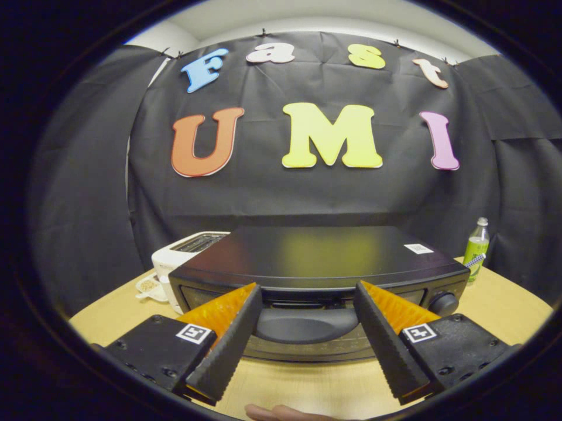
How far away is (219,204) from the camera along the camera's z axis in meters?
0.61

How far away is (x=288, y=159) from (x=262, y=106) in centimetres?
28.2

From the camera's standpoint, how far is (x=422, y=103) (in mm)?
528

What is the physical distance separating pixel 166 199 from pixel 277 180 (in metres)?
0.43

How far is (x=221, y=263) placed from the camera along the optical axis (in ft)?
0.60

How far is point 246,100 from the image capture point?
2.038 feet

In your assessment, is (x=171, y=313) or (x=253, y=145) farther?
(x=253, y=145)

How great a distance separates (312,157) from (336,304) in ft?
1.80

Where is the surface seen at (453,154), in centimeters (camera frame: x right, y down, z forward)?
(68.2, -28.2, 50.7)

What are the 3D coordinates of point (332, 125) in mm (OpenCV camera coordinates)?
(169, -348, 599)

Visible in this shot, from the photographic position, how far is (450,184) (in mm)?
520

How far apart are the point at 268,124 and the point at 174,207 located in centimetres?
47.7

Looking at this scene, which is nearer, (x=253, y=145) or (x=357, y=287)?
(x=357, y=287)

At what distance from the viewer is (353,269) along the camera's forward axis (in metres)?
0.15

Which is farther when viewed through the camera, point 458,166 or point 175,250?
point 458,166

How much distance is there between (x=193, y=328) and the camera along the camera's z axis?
68 mm

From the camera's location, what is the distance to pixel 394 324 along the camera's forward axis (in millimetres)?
69

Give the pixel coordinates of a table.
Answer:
(514, 304)
